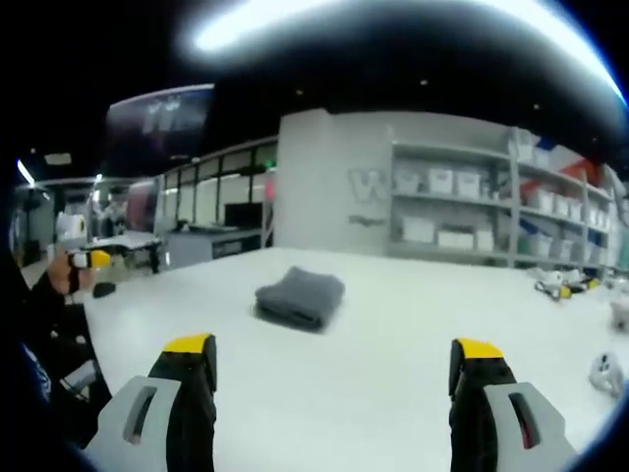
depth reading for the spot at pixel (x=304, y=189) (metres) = 2.89
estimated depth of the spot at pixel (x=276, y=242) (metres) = 3.11
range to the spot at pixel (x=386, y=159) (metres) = 2.59
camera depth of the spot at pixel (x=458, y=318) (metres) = 0.41
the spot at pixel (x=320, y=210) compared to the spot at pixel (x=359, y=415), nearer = spot at pixel (x=359, y=415)
